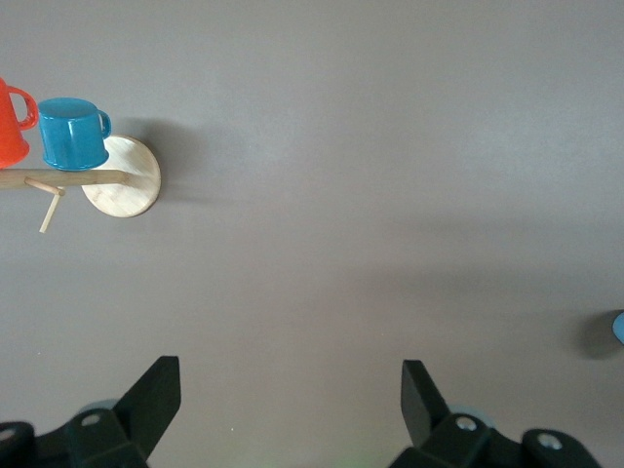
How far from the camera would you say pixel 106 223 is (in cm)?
63.0

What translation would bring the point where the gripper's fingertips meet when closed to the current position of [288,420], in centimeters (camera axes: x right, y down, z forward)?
(-3.8, 26.7, 51.3)

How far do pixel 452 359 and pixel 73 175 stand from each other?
638mm

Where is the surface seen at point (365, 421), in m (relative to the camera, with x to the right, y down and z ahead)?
(0.089, 0.327, 0.671)

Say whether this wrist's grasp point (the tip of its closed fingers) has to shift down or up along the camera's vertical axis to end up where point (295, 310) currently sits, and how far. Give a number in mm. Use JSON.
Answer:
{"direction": "down", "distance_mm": 60}

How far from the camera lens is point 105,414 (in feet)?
0.37

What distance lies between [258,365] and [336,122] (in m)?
0.43

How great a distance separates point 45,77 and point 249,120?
0.33 metres

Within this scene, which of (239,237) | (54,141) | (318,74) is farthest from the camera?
(239,237)

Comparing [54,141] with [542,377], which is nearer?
[54,141]

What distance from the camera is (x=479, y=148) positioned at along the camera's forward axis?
0.58 m

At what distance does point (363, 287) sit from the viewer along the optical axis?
628mm

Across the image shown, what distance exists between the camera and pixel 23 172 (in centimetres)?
40.9

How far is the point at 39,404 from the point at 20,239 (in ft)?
1.02

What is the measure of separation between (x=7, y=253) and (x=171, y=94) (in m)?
0.40

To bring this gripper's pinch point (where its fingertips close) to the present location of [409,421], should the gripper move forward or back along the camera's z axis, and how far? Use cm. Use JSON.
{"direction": "back", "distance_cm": 2.7}

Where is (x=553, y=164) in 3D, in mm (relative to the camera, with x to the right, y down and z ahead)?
(368, -114, 579)

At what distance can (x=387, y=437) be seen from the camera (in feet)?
2.21

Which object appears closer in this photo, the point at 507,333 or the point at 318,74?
the point at 318,74

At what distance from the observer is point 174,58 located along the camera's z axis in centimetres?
57.9

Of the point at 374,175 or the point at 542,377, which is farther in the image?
the point at 542,377

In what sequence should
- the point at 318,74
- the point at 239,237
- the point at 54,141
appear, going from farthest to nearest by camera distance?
the point at 239,237 > the point at 318,74 > the point at 54,141

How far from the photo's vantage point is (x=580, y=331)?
0.62m

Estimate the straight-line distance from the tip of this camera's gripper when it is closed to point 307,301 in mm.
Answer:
475

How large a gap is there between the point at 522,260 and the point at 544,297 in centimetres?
7.5

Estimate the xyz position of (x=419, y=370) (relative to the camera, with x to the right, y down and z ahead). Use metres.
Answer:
(0.038, 0.049, 0.138)

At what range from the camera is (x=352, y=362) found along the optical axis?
2.139 ft
